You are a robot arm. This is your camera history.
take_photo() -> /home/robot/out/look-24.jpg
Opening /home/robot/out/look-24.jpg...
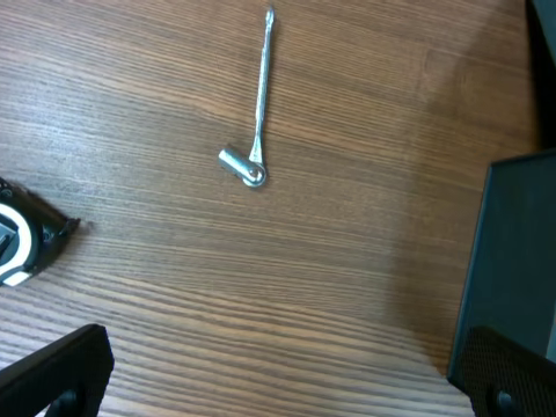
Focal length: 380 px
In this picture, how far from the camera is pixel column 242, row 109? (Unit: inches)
10.8
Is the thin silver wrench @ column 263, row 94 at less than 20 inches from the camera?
yes
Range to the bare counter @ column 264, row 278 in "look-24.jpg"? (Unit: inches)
10.8
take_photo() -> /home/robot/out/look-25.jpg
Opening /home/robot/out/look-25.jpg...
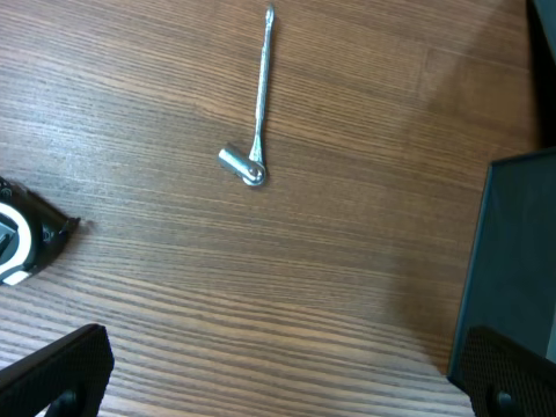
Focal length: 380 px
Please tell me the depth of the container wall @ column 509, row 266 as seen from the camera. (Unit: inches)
10.2
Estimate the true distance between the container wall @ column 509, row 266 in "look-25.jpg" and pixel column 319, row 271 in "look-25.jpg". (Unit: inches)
5.3
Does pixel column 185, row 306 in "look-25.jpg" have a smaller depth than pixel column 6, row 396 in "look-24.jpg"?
no
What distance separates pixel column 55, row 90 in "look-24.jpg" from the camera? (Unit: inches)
10.0
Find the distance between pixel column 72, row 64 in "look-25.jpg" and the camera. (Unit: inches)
10.1
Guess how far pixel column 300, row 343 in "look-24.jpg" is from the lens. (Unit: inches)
10.9
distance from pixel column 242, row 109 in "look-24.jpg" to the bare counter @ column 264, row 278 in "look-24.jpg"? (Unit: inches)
4.9
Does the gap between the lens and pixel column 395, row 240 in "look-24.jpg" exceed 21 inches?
no
